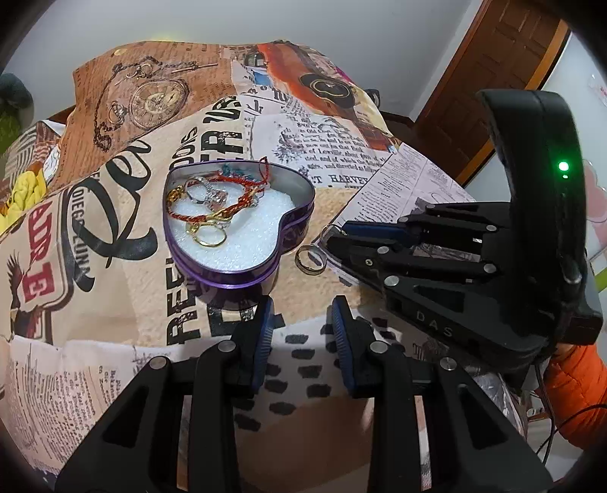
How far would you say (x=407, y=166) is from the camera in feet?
0.879

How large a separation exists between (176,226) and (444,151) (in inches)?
81.93

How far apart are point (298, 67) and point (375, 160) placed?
47.6 centimetres

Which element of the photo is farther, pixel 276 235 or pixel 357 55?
pixel 357 55

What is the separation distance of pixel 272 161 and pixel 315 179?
44mm

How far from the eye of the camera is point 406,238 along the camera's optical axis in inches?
5.50

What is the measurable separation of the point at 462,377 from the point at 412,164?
28.2 cm

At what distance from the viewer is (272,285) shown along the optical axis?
0.129 meters

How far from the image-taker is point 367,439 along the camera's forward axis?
0.256 feet

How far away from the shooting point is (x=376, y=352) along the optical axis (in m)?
0.074

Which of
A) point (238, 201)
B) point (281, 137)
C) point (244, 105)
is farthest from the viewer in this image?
point (244, 105)

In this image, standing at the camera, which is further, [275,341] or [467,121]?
[467,121]

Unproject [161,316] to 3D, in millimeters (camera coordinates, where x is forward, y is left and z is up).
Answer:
(112, 83, -42)

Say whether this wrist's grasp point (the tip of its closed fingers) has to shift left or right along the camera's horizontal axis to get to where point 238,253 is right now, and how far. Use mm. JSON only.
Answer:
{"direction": "left", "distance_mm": 31}

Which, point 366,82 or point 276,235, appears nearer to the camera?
point 276,235

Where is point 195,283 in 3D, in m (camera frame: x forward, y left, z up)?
(0.107, 0.054, -0.020)

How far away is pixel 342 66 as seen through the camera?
1.229 metres

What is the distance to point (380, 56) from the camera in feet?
3.923

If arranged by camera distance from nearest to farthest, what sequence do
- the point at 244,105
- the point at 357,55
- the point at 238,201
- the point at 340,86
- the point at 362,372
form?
1. the point at 362,372
2. the point at 238,201
3. the point at 244,105
4. the point at 340,86
5. the point at 357,55

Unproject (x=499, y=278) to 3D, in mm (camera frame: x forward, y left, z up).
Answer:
(76, -88, -15)

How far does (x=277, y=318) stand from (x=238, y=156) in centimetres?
15.2

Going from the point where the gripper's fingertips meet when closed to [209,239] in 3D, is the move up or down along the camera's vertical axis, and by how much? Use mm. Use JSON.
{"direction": "up", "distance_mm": 37}

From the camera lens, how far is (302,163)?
211mm

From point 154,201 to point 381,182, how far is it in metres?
0.213

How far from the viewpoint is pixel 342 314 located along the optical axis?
103mm

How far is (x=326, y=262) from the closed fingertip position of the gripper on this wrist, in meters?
0.038

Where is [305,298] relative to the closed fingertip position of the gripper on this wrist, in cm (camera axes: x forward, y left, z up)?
(0.3, -0.1, 0.3)
